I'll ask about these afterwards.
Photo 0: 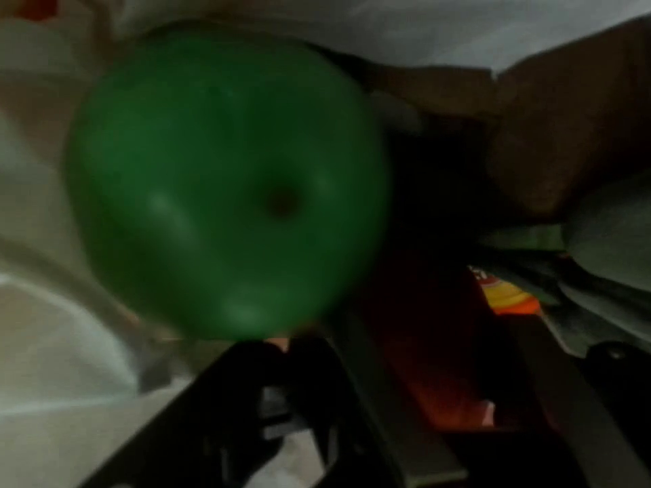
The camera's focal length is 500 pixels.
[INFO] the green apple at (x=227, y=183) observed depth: 10.3 centimeters.
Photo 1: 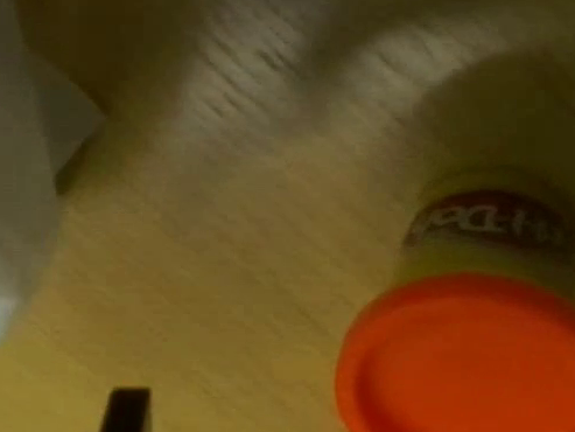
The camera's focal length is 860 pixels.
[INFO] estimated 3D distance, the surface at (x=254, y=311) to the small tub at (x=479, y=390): 9.1 centimeters.
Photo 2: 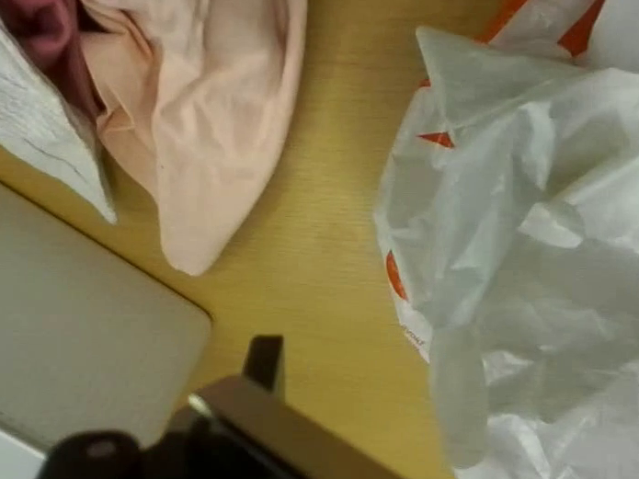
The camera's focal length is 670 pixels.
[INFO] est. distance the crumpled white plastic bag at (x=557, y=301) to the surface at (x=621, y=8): 10.8 centimeters.
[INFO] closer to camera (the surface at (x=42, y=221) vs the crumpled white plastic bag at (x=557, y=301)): The crumpled white plastic bag at (x=557, y=301).
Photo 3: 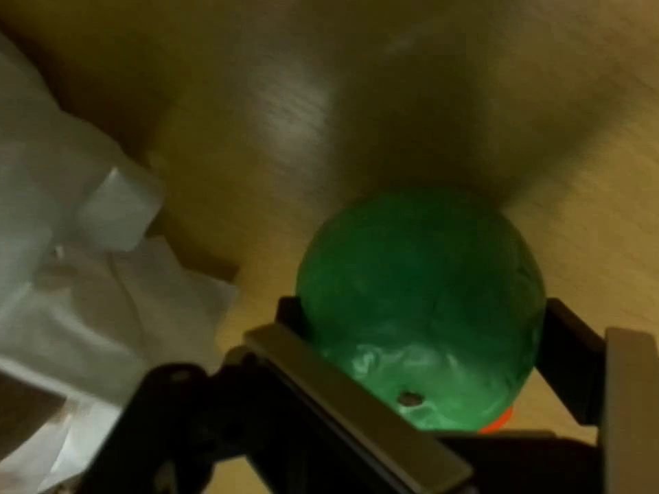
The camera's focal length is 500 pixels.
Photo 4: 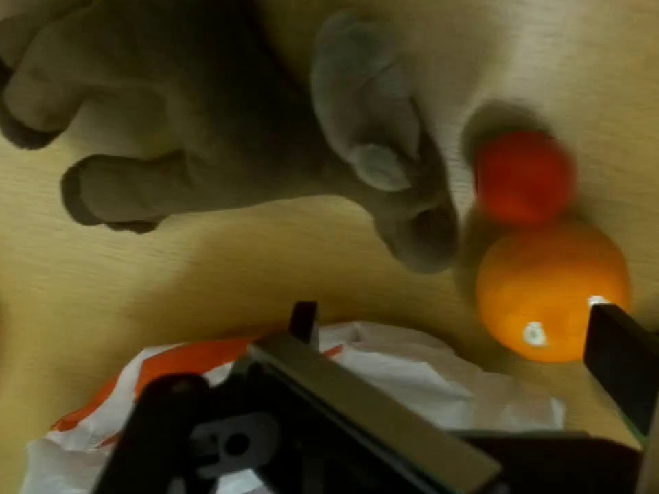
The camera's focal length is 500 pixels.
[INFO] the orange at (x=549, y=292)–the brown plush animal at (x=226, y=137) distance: 15.9 centimeters.
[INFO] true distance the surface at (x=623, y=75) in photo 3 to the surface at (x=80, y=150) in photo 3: 16.6 centimeters.
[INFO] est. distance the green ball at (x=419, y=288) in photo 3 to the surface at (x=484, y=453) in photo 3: 4.6 centimeters.
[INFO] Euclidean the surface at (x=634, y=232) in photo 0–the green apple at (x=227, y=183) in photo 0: 10.4 centimeters.
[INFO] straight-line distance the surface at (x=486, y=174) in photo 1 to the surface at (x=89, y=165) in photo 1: 9.6 centimeters.
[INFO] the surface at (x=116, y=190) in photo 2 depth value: 45.6 centimeters.
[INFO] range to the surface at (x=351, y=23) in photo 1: 18.1 centimeters.
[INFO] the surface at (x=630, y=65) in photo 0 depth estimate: 13.3 centimeters.
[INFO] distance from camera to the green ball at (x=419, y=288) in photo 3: 12.5 centimeters.
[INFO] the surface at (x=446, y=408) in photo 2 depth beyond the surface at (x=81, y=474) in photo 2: 14.2 centimeters.
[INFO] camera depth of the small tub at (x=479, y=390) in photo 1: 15.0 centimeters.
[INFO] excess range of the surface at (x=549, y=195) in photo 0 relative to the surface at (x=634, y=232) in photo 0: 2.1 centimeters.
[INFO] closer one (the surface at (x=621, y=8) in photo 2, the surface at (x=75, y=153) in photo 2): The surface at (x=621, y=8) in photo 2.
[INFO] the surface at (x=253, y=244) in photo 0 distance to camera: 10.6 centimeters.
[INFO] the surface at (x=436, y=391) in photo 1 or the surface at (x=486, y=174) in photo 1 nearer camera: The surface at (x=436, y=391) in photo 1.
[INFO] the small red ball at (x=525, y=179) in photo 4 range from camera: 21.5 centimeters.
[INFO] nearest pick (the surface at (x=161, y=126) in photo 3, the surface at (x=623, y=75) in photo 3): The surface at (x=623, y=75) in photo 3.
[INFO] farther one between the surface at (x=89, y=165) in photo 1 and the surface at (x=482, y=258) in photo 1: The surface at (x=89, y=165) in photo 1.
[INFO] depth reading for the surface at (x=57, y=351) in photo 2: 41.6 centimeters.
